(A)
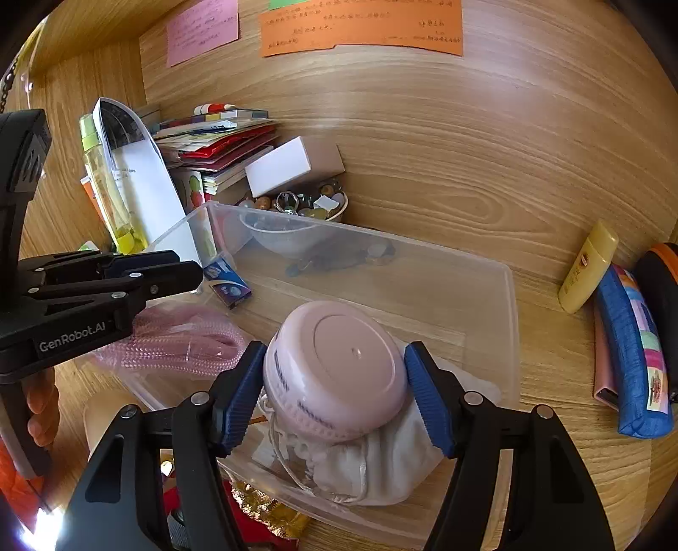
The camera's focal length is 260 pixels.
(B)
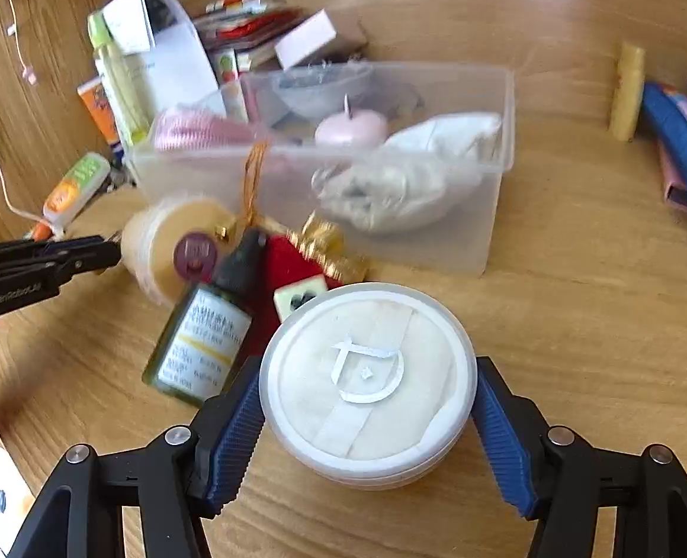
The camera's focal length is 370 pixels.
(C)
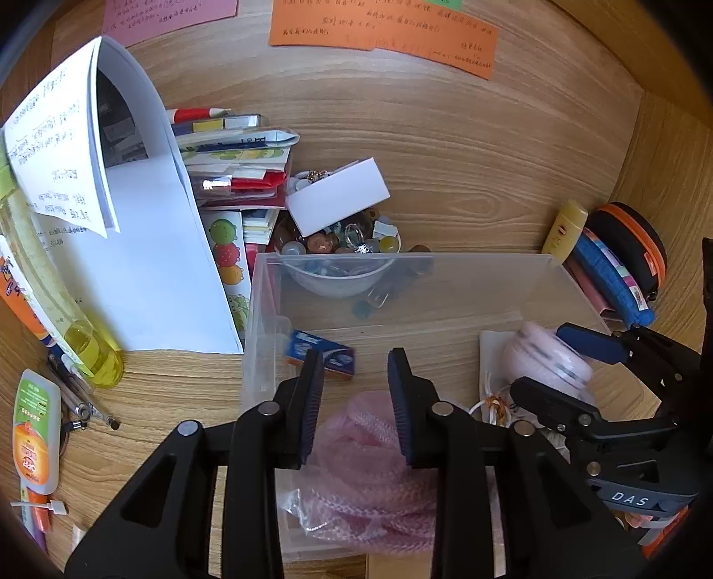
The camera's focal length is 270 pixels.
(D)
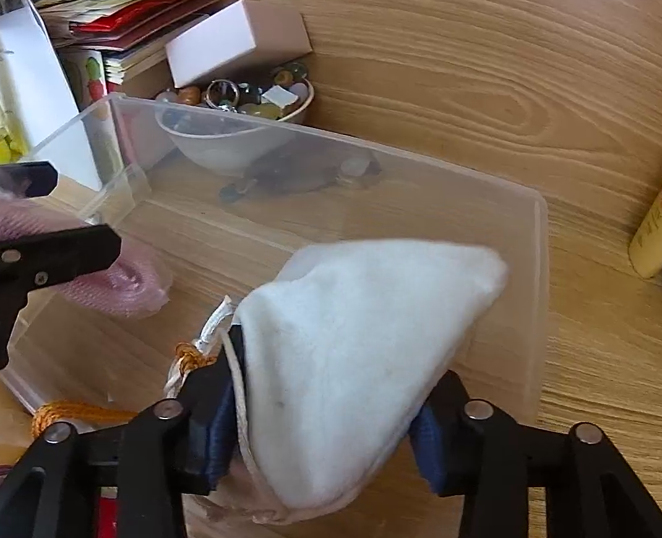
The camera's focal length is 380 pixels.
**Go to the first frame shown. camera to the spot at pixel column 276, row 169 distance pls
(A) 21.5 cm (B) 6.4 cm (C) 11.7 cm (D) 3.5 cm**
A

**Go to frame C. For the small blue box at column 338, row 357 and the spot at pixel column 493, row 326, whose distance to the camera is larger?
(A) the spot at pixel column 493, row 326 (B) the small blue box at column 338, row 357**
A

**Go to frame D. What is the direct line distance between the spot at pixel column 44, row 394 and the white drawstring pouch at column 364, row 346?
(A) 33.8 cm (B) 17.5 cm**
B

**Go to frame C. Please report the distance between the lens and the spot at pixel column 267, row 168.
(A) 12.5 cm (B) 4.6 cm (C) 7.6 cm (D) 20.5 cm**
A

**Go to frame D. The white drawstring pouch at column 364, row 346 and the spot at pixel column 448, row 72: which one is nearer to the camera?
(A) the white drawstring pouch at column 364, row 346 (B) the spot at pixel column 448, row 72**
A

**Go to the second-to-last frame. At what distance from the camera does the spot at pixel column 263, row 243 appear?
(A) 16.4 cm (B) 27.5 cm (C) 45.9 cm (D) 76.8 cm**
A

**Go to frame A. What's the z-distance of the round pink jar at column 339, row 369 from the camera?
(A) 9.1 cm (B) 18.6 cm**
A

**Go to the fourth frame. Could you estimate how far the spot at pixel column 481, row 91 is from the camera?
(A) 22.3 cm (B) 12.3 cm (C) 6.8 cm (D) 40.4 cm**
A

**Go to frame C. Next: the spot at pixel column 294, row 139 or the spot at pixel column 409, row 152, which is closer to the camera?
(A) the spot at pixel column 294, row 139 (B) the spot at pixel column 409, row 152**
A

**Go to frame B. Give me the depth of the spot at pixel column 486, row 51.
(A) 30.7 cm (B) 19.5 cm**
A

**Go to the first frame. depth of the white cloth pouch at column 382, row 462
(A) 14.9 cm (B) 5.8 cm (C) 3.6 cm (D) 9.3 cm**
D

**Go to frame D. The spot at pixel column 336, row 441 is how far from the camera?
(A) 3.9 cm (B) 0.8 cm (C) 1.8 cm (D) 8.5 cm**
D

